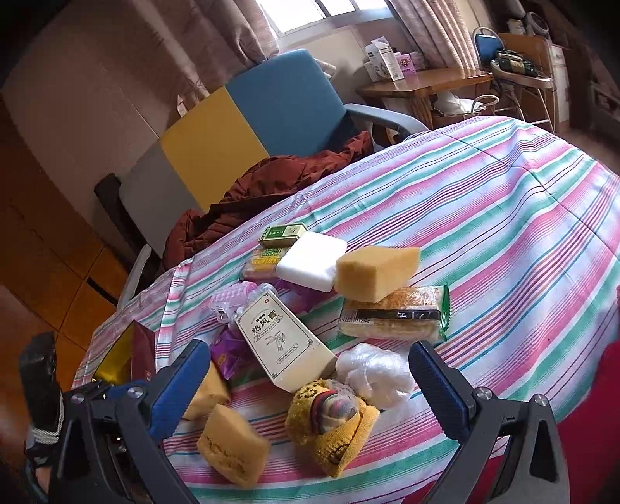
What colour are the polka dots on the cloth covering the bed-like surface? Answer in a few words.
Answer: No polka dots; it's striped.
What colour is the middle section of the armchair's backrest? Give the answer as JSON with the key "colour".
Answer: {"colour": "yellow"}
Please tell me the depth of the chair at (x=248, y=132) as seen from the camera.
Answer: 32.1 inches
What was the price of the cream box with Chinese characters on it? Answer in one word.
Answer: Unknown
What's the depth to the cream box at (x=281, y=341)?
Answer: 7.8 inches
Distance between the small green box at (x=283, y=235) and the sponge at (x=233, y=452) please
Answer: 11.1 inches
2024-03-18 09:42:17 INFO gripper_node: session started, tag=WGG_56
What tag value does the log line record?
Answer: The log line records the tag WGG_56.
